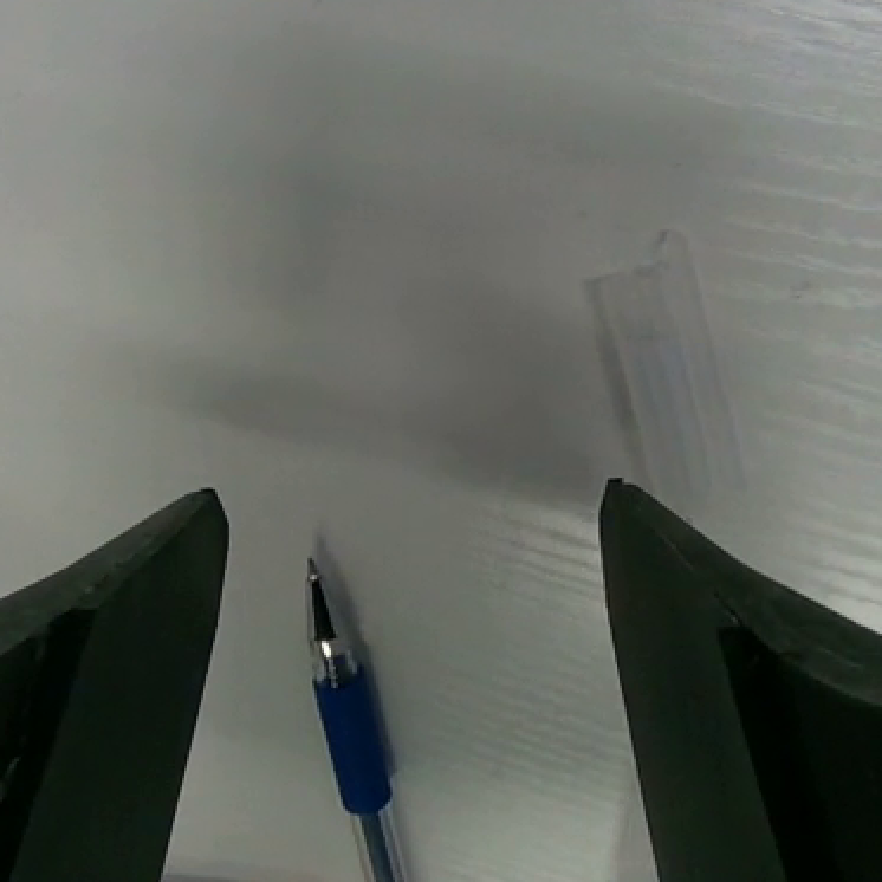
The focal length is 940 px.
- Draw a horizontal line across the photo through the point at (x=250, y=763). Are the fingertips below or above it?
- Above.
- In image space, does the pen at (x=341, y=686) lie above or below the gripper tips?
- Below.
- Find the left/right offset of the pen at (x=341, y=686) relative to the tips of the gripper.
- 15 mm to the left.
